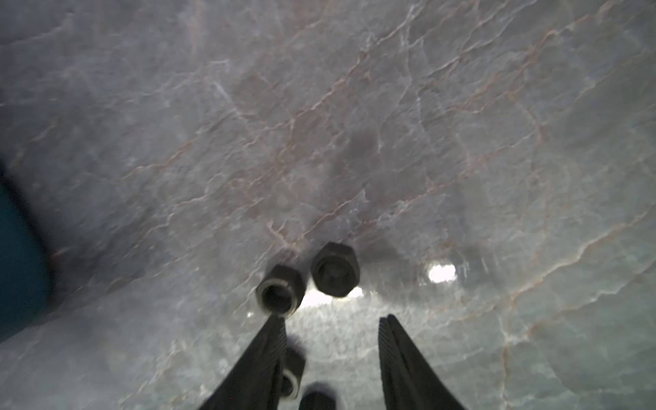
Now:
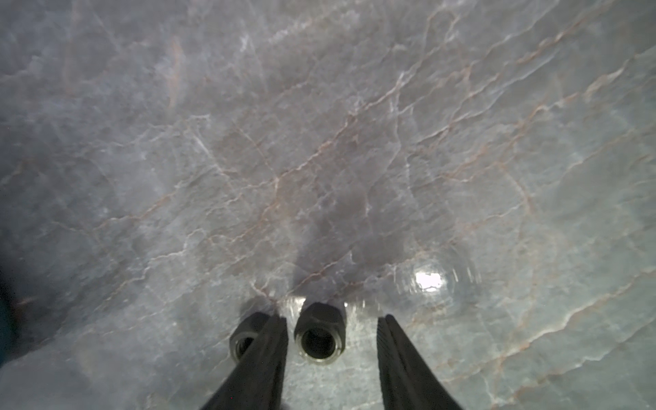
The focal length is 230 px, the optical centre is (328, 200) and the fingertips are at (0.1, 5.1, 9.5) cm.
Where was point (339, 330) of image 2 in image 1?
[353, 269]
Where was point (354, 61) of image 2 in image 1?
out of view
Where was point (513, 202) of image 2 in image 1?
[524, 131]
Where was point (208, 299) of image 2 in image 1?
[228, 243]
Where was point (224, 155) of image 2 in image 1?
[243, 99]
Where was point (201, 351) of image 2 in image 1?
[222, 295]
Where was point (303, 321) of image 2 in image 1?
[318, 260]
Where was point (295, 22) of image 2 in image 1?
out of view
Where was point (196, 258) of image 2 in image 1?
[217, 202]
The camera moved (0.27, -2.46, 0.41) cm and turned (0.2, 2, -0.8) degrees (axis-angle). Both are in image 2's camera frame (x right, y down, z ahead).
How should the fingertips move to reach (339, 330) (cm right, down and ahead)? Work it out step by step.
In image 1: (353, 269)
Lens distortion: small
With the camera's turn undone = (353, 269) rotated by (-0.2, -2, 0.8) degrees = (344, 270)
Shift in y = 270 - 330 = -60 px
Pixels from centre = 270 - 200 = 70 px
Depth = (focal length * move down - pixels from centre * move ahead) / shift = (230 * (-2.46) - 70 * 0.41) / (-60) = (-565.8 - 28.7) / (-60) = -594.5 / (-60) = 9.9 cm
Right of the camera ≈ 0.5 cm
Down from the camera ≈ 5.2 cm
From the fingertips = (right, down, depth) - fingertips = (0.5, 5.2, 9.9) - (0.1, 5.1, 9.5) = (0.4, 0.1, 0.4) cm
Between the fingers? yes
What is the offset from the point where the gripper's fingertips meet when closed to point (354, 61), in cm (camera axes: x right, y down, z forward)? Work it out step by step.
In image 1: out of view, so can't triangulate
Estimated depth ≈ 8.5 cm
Right of the camera ≈ 0.9 cm
Down from the camera ≈ -4.8 cm
From the fingertips = (right, down, depth) - fingertips = (0.9, -4.8, 8.5) - (0.1, 5.1, 9.5) = (0.8, -9.9, -1.0) cm
Between the fingers? no
